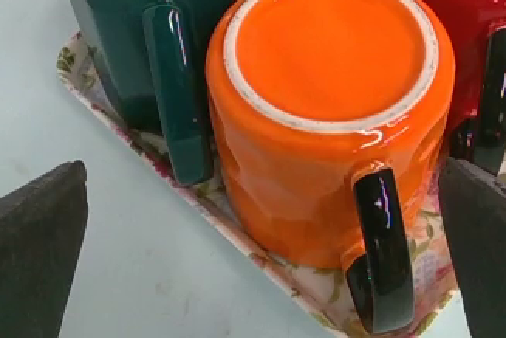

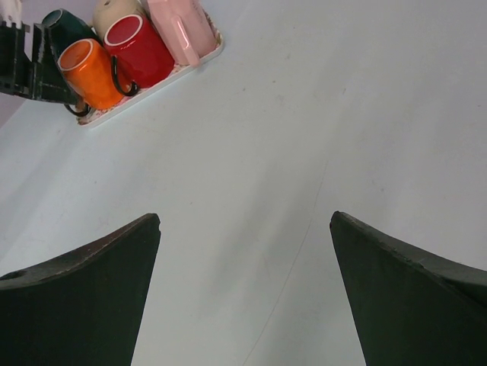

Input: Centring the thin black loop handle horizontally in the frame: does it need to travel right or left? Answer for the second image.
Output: right
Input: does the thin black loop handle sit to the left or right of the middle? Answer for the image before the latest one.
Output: right
